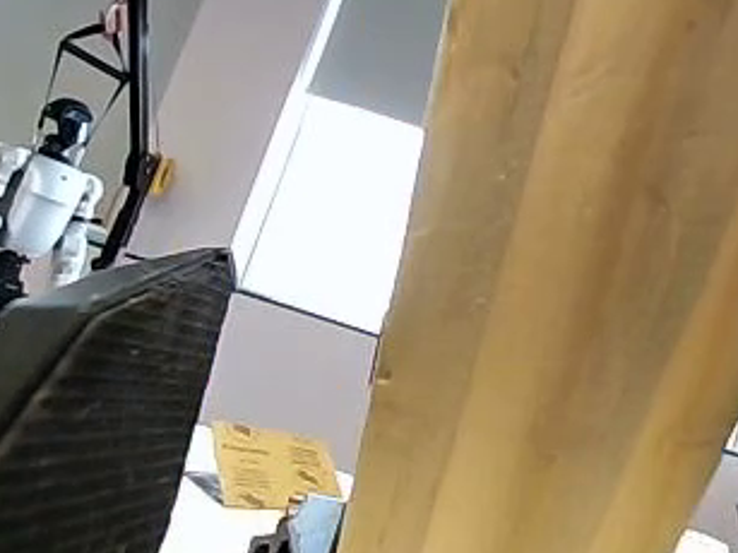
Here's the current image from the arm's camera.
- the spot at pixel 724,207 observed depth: 0.06 meters
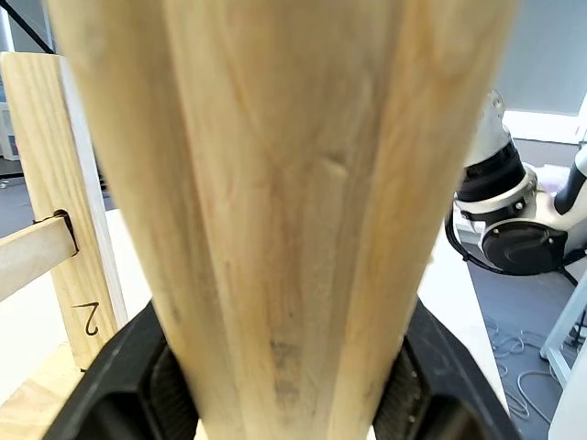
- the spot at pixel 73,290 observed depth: 0.21 meters
